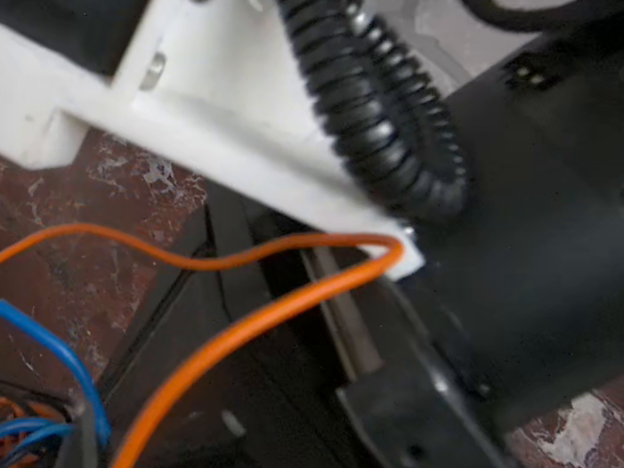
Input: Is point (20, 64) nearer than 20 cm to the camera or not? (yes/no)
Output: Yes
Input: Distance from camera to point (376, 72): does it exceed 20 cm? (yes/no)
Output: No
Input: What's the depth to point (566, 52)?
Output: Looks like 12.9 cm.
Input: What's the depth to point (587, 331)?
Output: Looks like 12.5 cm.
